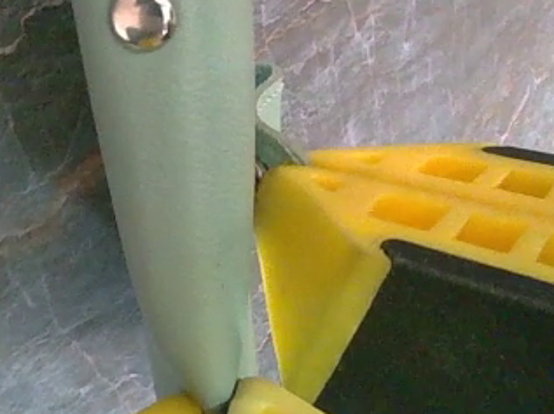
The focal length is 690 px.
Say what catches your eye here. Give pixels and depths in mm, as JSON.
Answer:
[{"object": "metal snap stud", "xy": [142, 14], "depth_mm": 68}]

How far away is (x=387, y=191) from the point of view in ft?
0.369

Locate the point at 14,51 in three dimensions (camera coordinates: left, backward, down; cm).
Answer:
(4.2, -10.6, -2.5)

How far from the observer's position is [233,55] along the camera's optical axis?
7.4 cm

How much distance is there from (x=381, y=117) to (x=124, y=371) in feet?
0.370

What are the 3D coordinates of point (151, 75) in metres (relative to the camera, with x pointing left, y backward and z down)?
(0.013, -0.070, -0.014)

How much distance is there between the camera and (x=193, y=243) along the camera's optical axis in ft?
0.254

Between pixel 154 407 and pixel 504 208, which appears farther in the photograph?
pixel 504 208

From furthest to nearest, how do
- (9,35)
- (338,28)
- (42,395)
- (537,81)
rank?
(537,81) → (338,28) → (42,395) → (9,35)

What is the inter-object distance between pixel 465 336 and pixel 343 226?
0.022 meters

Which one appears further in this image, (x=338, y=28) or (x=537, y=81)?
(x=537, y=81)

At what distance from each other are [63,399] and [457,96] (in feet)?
0.602

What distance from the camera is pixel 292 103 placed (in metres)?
0.174

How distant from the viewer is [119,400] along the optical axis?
15.4cm

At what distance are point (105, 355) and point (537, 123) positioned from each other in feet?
0.924

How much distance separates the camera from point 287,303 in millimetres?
114

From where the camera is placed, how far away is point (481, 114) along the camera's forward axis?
11.36 inches

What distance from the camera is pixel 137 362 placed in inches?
6.09
